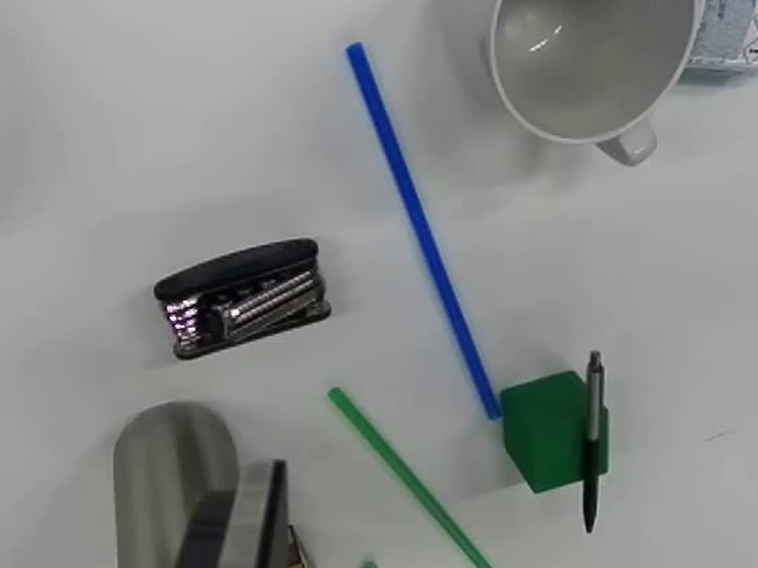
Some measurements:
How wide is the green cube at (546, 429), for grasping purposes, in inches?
About 2.0 in
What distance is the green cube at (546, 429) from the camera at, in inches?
About 22.2 in
